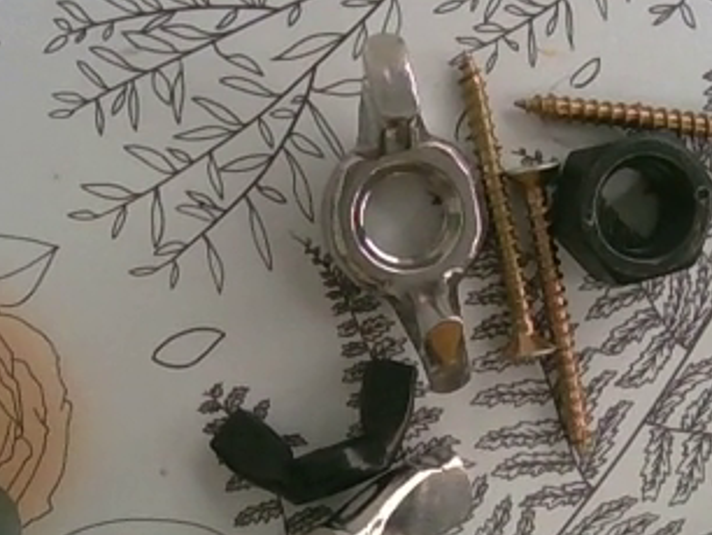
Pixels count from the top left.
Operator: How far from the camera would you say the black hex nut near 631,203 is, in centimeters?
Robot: It's 12.2 centimeters away.
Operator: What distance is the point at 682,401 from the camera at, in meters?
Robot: 0.125 meters from the camera.
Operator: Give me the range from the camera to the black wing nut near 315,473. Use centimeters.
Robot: It's about 11.2 centimeters away.
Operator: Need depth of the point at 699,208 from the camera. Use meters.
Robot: Looks like 0.113 meters.
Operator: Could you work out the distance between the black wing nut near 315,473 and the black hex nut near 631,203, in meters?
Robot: It's about 0.055 meters.
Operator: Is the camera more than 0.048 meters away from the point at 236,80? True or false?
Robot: true
